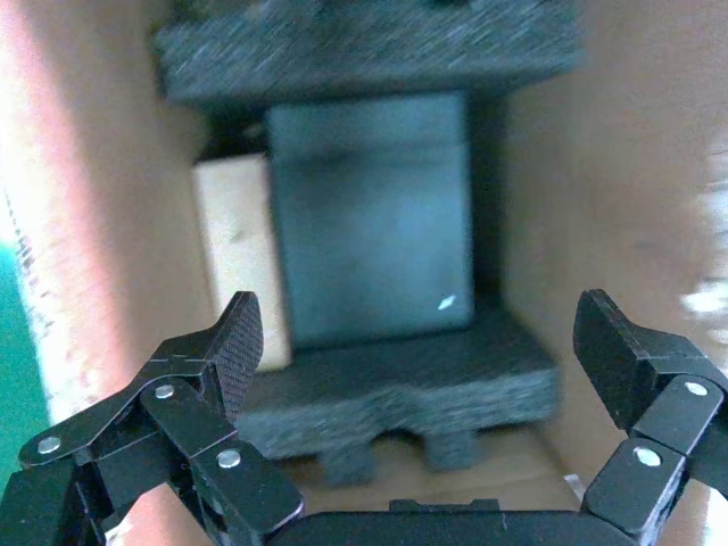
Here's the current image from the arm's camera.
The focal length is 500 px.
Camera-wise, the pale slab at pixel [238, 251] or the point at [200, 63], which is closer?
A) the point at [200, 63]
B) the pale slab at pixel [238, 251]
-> A)
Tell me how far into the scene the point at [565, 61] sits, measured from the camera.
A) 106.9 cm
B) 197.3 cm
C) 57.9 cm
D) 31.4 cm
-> D)
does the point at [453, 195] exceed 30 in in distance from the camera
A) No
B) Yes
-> A)
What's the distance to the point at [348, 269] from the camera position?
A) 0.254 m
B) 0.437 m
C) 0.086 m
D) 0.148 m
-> B)
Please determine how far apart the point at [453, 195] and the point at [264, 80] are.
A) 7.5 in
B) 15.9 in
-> A)
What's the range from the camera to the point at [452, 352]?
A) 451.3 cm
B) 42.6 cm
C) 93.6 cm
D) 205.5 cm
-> B)
